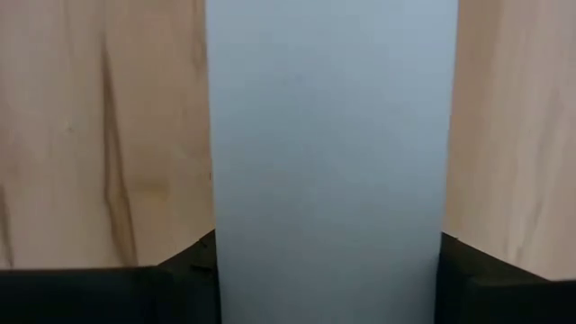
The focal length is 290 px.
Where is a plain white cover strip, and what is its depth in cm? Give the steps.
Position in the image: (330, 67)
Opposite edges: (213, 162), (445, 162)
Size in the image = 445 - 213 = 232 px
Actual size: about 4.8 cm
Depth = focal length * actual size / size in the image = 290 * 4.8 / 232 = 6.0 cm
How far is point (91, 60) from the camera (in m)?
0.11
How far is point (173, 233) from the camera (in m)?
0.12
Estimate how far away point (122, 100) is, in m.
0.11
